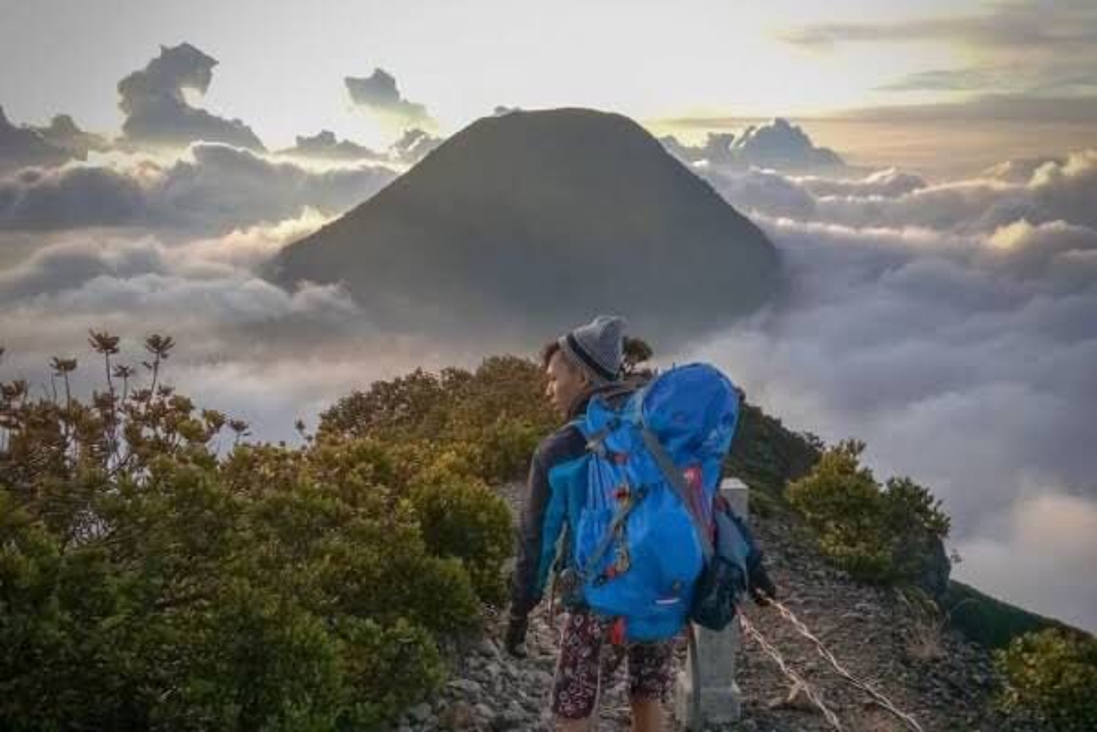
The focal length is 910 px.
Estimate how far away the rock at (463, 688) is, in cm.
598.4
